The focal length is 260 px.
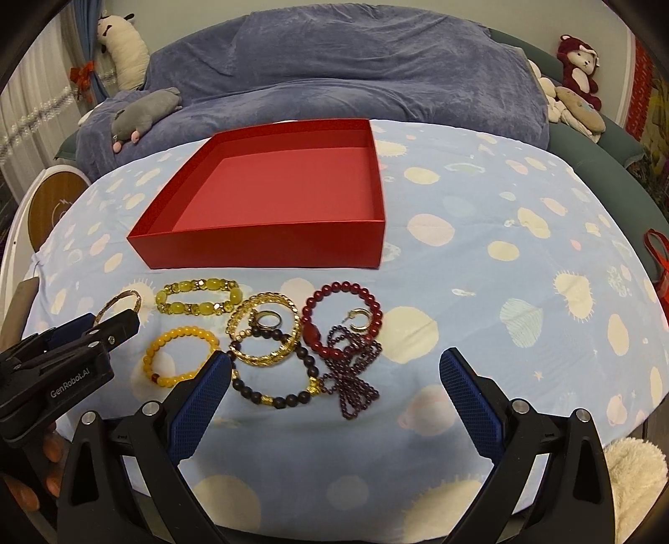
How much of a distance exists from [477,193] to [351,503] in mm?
340

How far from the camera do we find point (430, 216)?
0.827 ft

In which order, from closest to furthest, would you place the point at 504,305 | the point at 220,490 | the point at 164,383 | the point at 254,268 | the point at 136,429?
the point at 136,429 < the point at 220,490 < the point at 164,383 < the point at 504,305 < the point at 254,268

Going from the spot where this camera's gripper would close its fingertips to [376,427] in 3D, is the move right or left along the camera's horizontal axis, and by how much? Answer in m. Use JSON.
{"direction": "right", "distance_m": 0.024}

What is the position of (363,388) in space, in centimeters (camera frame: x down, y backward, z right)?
(6.6, -15.1, 1.7)

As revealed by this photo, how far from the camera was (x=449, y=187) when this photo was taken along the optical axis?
0.287m

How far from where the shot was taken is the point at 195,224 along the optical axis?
266 mm

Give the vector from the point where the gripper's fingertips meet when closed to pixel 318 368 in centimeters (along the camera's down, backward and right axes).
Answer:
(2.1, -3.6, -1.3)

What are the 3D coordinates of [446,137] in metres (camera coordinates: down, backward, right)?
(-0.269, -0.396, 0.206)

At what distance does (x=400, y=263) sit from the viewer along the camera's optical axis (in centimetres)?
21.6

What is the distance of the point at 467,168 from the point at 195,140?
95.0 centimetres

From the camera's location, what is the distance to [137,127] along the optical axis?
29.32 inches

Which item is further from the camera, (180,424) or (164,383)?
(164,383)

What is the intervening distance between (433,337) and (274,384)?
0.114m

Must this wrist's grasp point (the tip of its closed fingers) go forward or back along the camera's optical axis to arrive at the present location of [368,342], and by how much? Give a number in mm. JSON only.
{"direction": "forward", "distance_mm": 39}

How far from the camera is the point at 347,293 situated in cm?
20.1

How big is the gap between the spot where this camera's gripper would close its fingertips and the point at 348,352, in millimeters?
37

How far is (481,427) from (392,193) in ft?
0.854

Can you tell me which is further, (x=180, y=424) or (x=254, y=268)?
(x=254, y=268)

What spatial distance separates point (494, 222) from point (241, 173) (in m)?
0.333

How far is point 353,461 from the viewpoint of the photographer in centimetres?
12.6

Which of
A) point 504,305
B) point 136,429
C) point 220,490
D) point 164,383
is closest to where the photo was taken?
point 136,429

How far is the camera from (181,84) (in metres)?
0.972

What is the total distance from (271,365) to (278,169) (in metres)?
0.264

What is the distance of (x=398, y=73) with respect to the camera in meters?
0.898

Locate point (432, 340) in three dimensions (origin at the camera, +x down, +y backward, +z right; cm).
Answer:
(4.1, -17.1, 6.8)

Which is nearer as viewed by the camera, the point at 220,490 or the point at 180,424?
the point at 180,424
